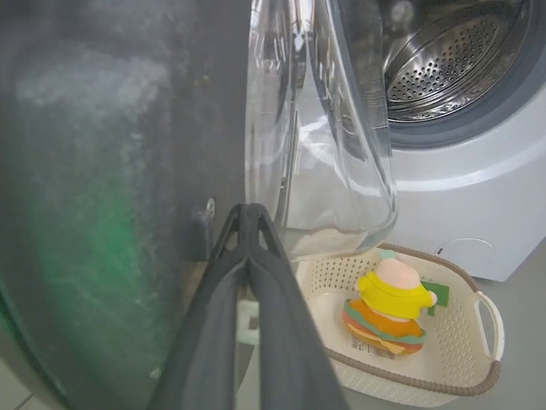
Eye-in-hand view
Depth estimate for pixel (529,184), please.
498 mm

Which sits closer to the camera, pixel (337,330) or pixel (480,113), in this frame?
pixel (480,113)

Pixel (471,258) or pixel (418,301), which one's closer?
pixel (418,301)

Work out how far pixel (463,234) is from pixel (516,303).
225 mm

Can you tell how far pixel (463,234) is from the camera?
595 mm

